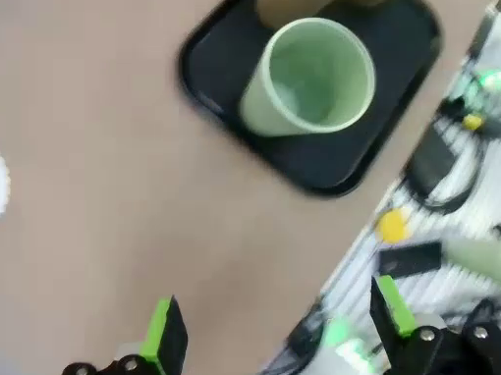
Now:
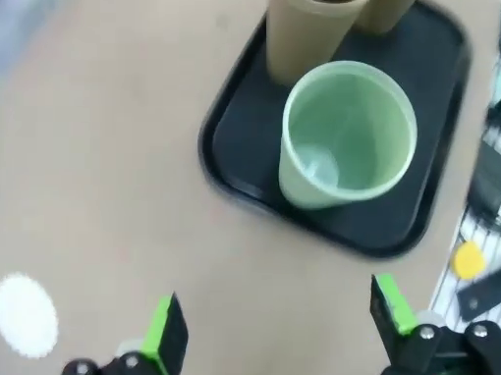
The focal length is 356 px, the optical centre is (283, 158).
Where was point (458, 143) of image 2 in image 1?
[407, 119]
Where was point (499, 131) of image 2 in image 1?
[450, 123]
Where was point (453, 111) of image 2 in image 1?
[410, 90]
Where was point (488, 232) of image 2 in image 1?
[419, 207]
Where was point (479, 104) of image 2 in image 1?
[437, 93]
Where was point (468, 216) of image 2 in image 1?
[403, 187]
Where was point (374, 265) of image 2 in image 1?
[309, 202]
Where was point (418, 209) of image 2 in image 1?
[358, 164]
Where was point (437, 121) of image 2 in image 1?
[394, 94]
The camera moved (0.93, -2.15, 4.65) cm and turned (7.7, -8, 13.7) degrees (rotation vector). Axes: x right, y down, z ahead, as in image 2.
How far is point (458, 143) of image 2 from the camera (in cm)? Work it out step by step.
In image 1: (407, 119)
Lens distortion: too large to triangulate
Estimated depth ≈ 40.0 cm
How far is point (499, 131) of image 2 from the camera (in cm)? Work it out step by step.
In image 1: (450, 123)
Lens distortion: too large to triangulate
Estimated depth ≈ 58.5 cm
